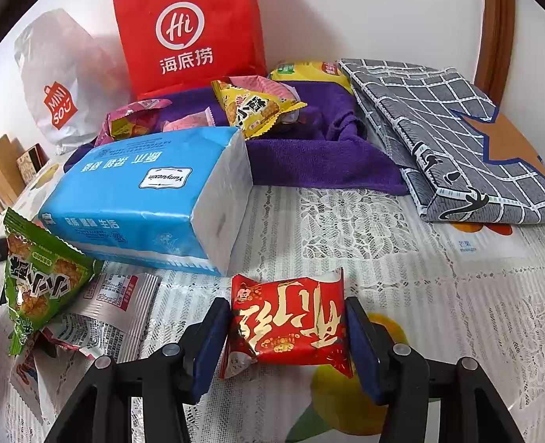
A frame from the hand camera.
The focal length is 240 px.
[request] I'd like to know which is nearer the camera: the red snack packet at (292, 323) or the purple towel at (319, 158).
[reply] I'd say the red snack packet.
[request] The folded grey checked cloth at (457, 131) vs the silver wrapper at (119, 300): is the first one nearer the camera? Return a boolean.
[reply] False
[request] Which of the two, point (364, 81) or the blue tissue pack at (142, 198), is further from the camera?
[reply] Point (364, 81), by depth.
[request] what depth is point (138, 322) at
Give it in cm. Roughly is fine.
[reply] About 12 centimeters from the camera.
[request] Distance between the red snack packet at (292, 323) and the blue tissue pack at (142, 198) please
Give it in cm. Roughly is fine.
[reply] Around 9 centimeters.
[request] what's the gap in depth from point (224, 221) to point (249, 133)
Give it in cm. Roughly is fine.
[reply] Looks like 5 centimeters.
